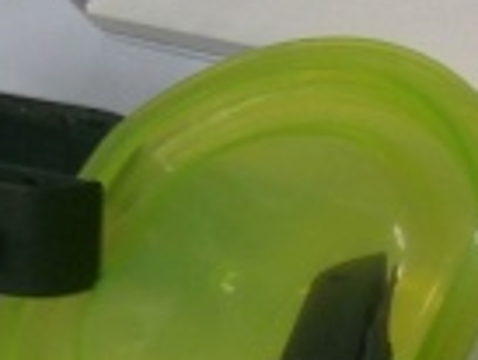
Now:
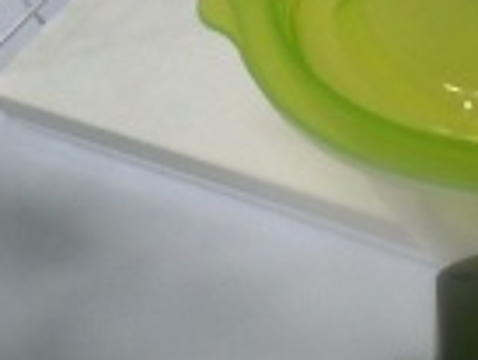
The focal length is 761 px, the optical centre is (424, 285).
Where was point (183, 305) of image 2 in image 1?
hidden
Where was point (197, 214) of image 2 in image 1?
hidden
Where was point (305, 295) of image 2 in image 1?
hidden
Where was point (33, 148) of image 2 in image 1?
[123, 55]
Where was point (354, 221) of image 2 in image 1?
hidden
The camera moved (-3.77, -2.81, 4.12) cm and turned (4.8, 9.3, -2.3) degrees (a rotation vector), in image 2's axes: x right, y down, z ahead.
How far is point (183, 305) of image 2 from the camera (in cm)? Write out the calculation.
Match in image 1: hidden, so can't triangulate
Estimated depth ≈ 19.2 cm
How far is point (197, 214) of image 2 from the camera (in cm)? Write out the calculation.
Match in image 1: hidden, so can't triangulate
Estimated depth ≈ 20.8 cm
